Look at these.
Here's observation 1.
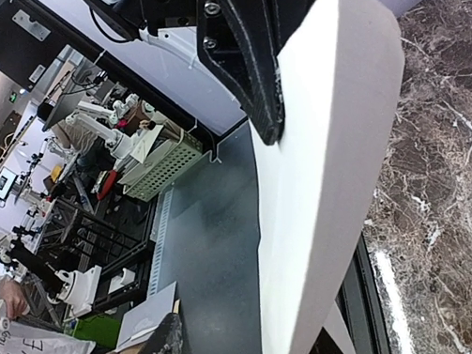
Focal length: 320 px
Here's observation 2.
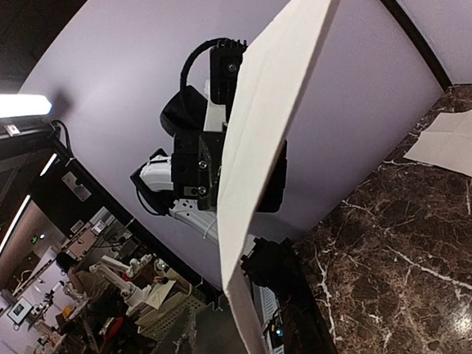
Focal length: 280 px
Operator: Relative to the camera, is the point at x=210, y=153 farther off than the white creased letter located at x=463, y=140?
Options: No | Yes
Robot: No
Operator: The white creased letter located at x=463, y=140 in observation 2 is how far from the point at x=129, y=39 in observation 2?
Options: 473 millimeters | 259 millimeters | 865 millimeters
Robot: 865 millimeters
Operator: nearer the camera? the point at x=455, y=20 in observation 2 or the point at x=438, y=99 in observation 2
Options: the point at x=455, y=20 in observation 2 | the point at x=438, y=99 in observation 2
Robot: the point at x=455, y=20 in observation 2
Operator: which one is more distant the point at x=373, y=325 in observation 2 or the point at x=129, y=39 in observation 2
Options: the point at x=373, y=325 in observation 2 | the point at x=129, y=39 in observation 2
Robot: the point at x=129, y=39 in observation 2
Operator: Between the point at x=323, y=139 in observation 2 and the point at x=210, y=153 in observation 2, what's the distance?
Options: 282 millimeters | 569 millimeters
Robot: 569 millimeters
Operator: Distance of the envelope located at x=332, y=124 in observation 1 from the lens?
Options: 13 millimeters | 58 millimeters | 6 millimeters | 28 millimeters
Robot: 58 millimeters
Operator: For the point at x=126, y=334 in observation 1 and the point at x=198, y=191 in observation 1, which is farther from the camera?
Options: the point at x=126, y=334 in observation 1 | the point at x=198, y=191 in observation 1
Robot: the point at x=198, y=191 in observation 1
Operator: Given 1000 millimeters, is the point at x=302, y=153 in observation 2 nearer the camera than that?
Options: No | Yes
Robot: Yes
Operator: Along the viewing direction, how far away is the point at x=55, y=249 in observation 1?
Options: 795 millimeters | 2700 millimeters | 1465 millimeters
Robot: 2700 millimeters
